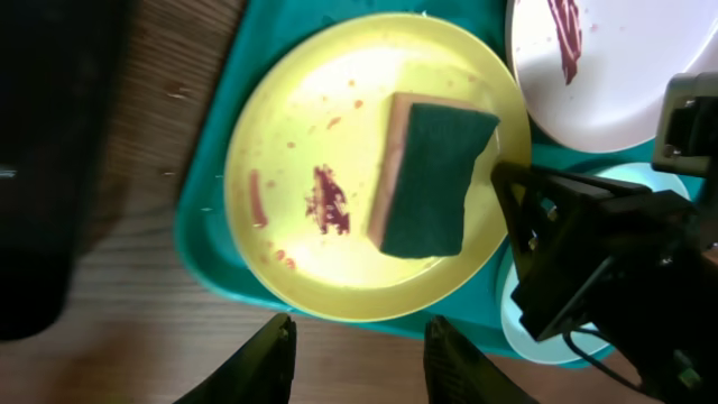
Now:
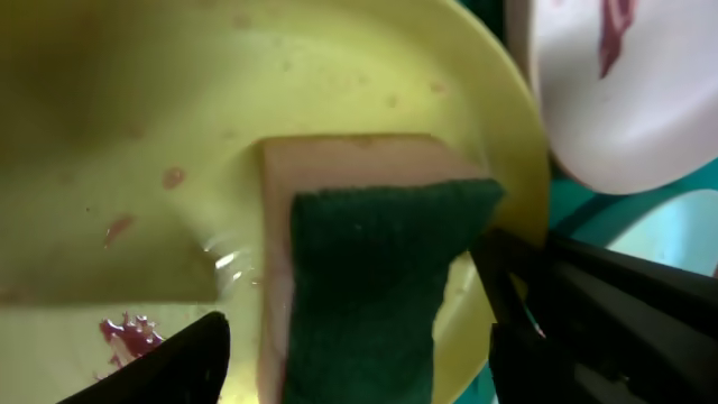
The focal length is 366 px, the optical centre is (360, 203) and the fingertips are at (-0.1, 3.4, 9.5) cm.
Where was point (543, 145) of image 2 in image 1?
[524, 109]
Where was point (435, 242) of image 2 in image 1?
[465, 136]
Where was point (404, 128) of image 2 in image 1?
[456, 97]
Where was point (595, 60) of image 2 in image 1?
[561, 73]
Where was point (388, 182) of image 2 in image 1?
[449, 105]
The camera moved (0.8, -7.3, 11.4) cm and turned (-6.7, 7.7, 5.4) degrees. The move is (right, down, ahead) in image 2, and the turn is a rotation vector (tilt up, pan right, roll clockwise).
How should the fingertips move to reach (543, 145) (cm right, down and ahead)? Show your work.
Same point in image 1: (524, 109)
Lens distortion: small
With the camera's turn undone = (524, 109) rotated by (6.7, -7.7, -5.4) degrees = (462, 55)
Disparity in y = 55 − 145 = -90 px
Pixels from centre = 55 − 203 = -148 px
Depth = (focal length × move down − pixels from centre × move ahead) / disparity = (366 × (-7.3) − (-148) × 11.4) / (-90) = (-2671.8 − (-1687.2)) / (-90) = -984.6 / (-90) = 10.9 cm
Right of the camera = (x − centre x) × depth / focal length = (543 − 360) × 10.9 / 366 = 5.5 cm
Down from the camera = (y − centre y) × depth / focal length = (145 − 203) × 10.9 / 366 = -1.7 cm
Offset = (right, down, depth) − fingertips = (5.5, -1.7, 10.9) − (-0.1, 3.4, 9.5) = (5.6, -5.1, 1.4) cm
If I closed now, would that point be between the fingertips? no
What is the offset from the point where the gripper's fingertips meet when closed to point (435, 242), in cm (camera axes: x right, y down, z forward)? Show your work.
Same point in image 1: (465, 136)
Lens distortion: small
With the camera's turn undone = (465, 136) rotated by (6.7, -7.7, -5.4) degrees = (407, 86)
Disparity in y = 86 − 242 = -156 px
Pixels from centre = 86 − 203 = -117 px
Depth = (focal length × move down − pixels from centre × move ahead) / disparity = (366 × (-7.3) − (-117) × 11.4) / (-156) = (-2671.8 − (-1333.8)) / (-156) = -1338 / (-156) = 8.6 cm
Right of the camera = (x − centre x) × depth / focal length = (435 − 360) × 8.6 / 366 = 1.8 cm
Down from the camera = (y − centre y) × depth / focal length = (242 − 203) × 8.6 / 366 = 0.9 cm
Offset = (right, down, depth) − fingertips = (1.8, 0.9, 8.6) − (-0.1, 3.4, 9.5) = (1.9, -2.5, -0.9) cm
If I closed now, would that point be between the fingertips? no
